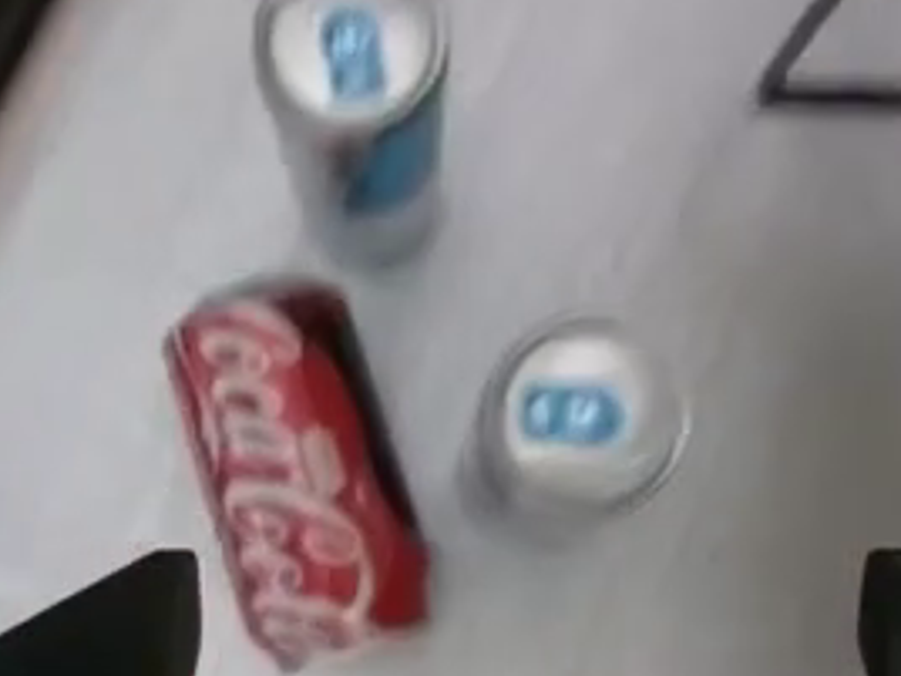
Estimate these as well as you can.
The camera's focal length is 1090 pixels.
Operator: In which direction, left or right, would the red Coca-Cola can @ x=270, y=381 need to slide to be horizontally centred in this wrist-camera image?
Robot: Right.
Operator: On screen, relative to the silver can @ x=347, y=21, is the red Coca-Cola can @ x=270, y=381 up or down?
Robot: Down.
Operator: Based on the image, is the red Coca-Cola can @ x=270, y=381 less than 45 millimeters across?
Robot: Nope.
